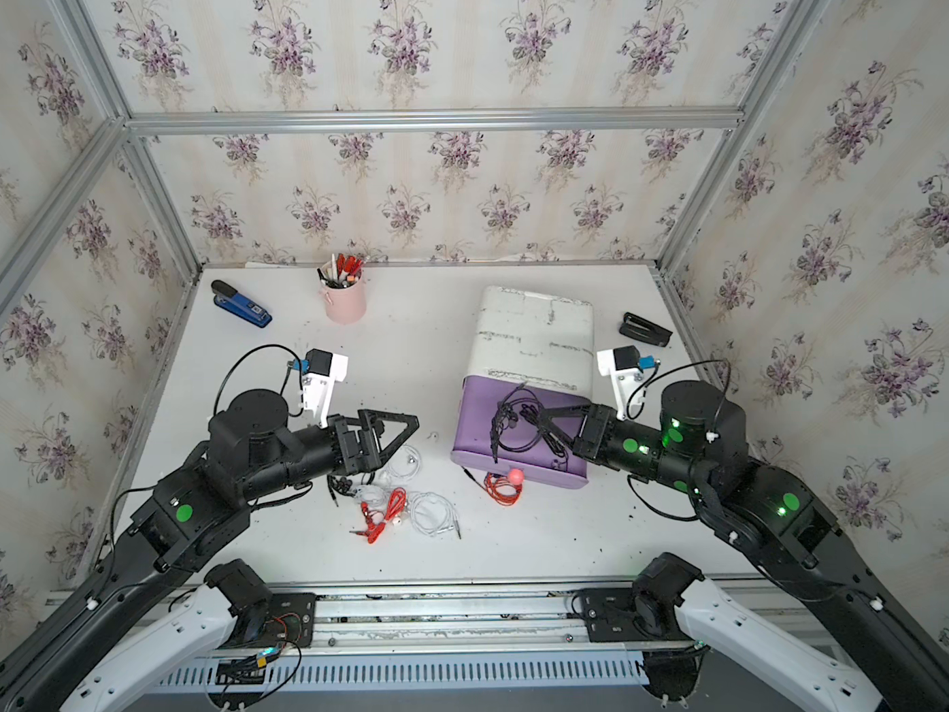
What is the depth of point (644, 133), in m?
1.023
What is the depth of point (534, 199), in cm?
114.2
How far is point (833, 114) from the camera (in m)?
0.801
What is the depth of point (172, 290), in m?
1.192
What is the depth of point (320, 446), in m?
0.550
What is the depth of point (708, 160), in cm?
105.3
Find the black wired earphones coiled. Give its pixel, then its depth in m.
(555, 452), 0.770 m
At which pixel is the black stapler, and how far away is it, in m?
(633, 325), 1.093 m
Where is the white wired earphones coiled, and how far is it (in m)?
(432, 513), 0.852 m
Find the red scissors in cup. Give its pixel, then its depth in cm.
(344, 265), 108.1 cm
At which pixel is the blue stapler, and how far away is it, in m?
(237, 305), 1.109 m
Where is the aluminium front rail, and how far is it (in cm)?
(354, 621), 76.1 cm
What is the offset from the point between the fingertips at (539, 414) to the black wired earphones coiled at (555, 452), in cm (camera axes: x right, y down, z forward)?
5.4, 8.2, 11.6
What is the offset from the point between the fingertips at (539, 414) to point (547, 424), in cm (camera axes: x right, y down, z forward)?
0.5, 0.9, -1.7
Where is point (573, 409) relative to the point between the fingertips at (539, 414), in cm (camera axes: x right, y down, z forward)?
3.2, -1.5, -3.8
